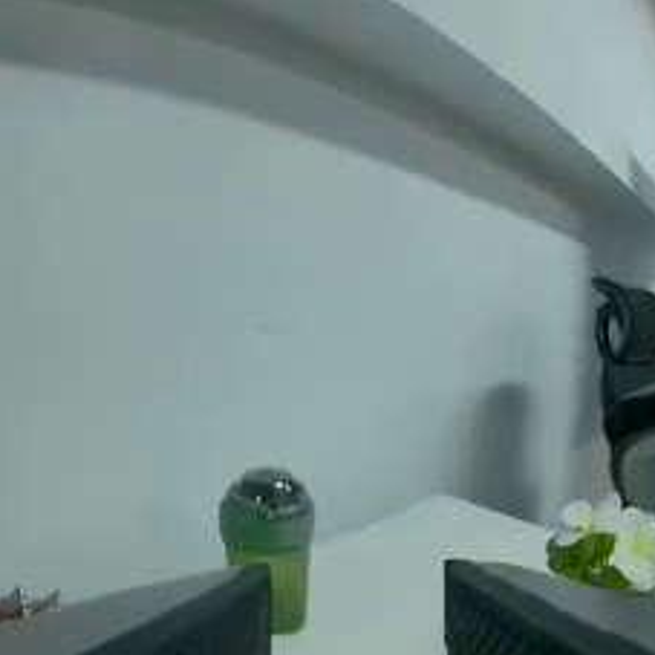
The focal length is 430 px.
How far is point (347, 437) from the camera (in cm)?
68.5
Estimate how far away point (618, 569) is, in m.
0.276
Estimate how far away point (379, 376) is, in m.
0.723
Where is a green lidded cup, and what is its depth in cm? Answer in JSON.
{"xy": [264, 546], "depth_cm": 34.5}
